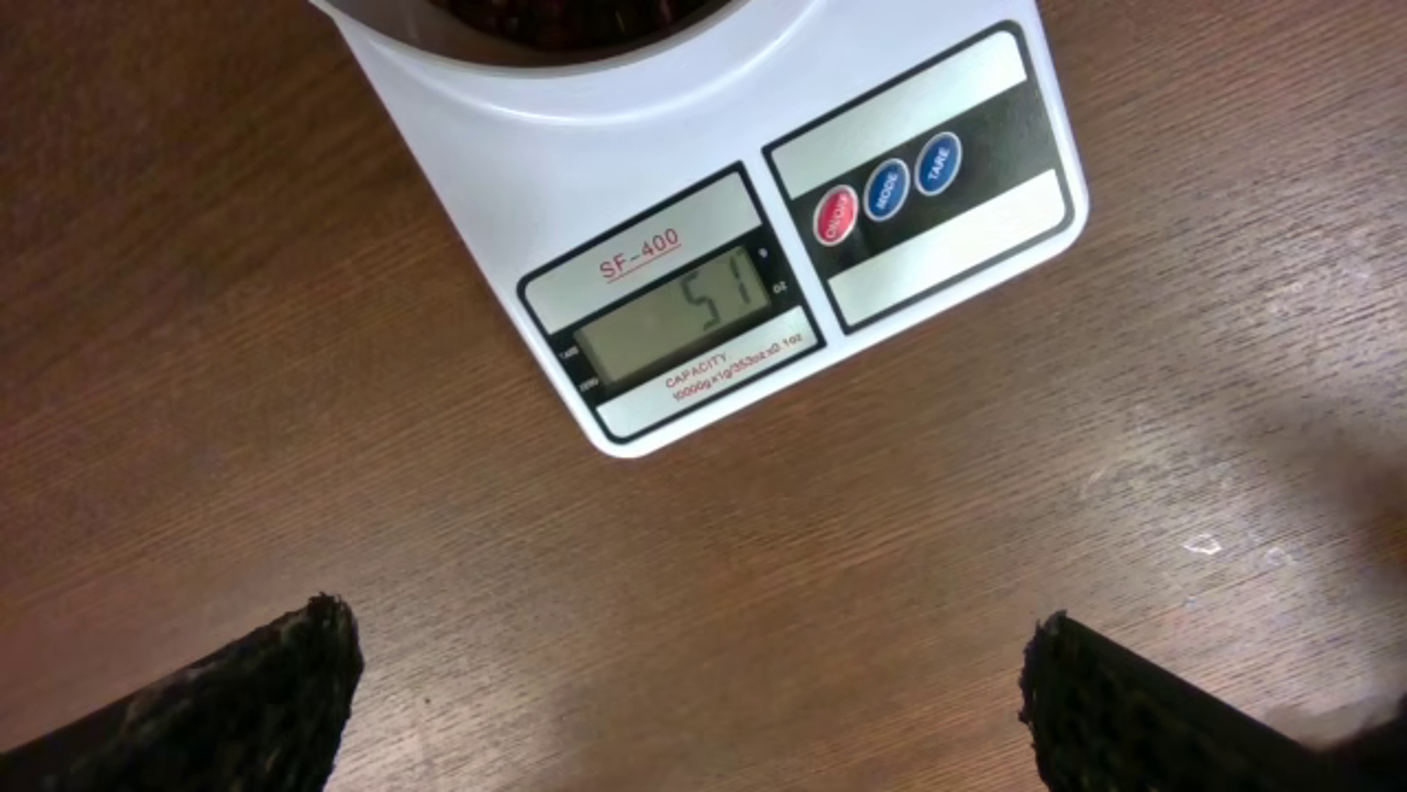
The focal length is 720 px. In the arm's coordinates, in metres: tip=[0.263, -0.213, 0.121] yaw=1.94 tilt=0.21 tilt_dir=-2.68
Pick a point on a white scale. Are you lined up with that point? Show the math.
White scale: at (735, 194)
Spot straight below the gripper: (709, 417)
Gap right in the image ≈ 0.006 m
Gap up in the image ≈ 0.062 m
Image right, in the arm's axes = (cos(yaw), sin(yaw)) = (cos(1.94), sin(1.94)) = (-0.361, 0.933)
Image up, in the arm's axes = (-sin(yaw), cos(yaw)) = (-0.933, -0.361)
Move = gap right × image right + gap up × image up = 0.006 × (-0.361, 0.933) + 0.062 × (-0.933, -0.361) = (-0.060, -0.017) m
Goal = tip + move = (0.263, -0.213) + (-0.060, -0.017) = (0.203, -0.230) m
Distance to move = √((-0.060)² + (-0.017)²) = 0.062 m
Lined up (within 0.02 m)? 0.062 ≥ 0.02, so no
